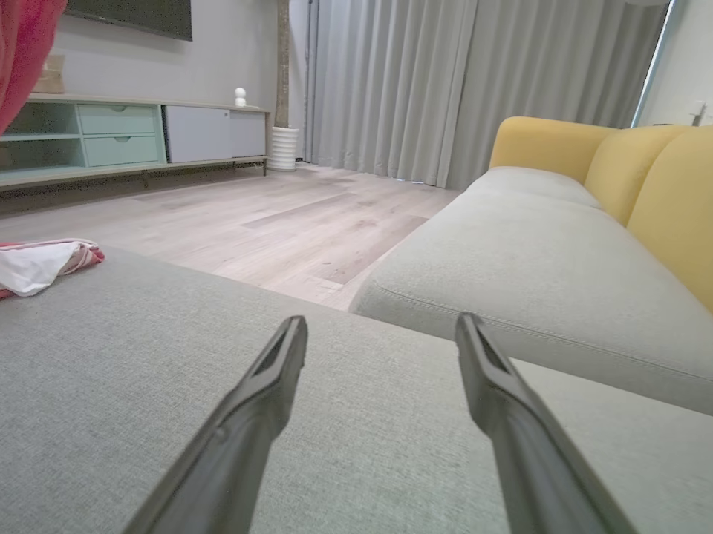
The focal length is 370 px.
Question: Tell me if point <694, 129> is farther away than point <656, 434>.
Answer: Yes

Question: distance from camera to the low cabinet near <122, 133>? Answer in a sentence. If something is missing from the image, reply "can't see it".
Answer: It's about 1.99 m away.

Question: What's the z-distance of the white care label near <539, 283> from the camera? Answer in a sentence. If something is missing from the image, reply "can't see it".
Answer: can't see it

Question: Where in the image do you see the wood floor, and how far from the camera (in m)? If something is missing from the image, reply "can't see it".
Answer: <271, 214>, 2.05 m

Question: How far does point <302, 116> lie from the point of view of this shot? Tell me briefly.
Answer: 3.88 m, roughly.

